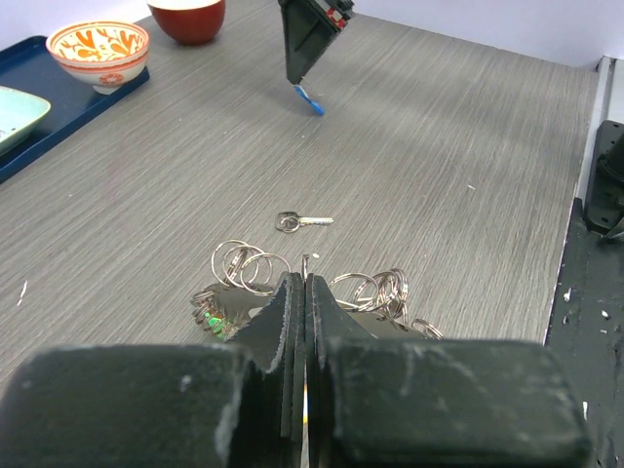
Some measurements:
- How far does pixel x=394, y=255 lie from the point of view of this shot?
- 13.1 in
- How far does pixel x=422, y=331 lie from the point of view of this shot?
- 11.3 in
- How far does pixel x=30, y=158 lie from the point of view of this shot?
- 15.7 in
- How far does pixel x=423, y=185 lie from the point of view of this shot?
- 15.5 in
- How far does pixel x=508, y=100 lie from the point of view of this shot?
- 19.9 in
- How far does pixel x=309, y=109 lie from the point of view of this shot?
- 18.8 in
